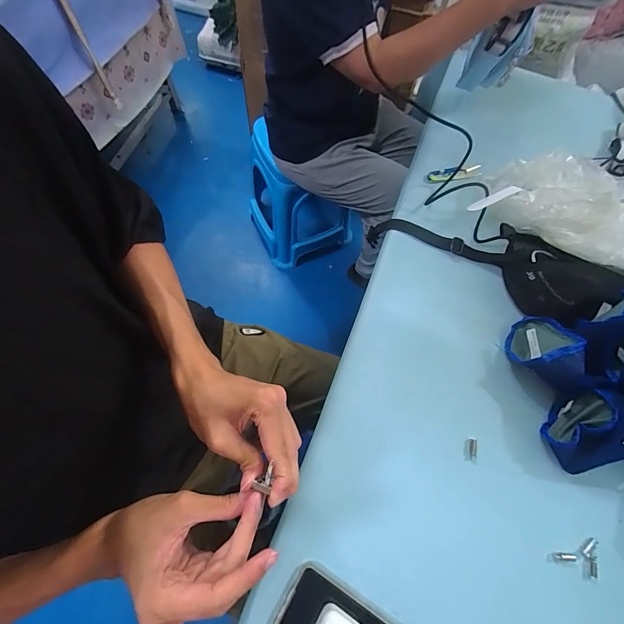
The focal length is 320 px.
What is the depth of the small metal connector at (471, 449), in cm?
45.8
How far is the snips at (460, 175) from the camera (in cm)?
62.3
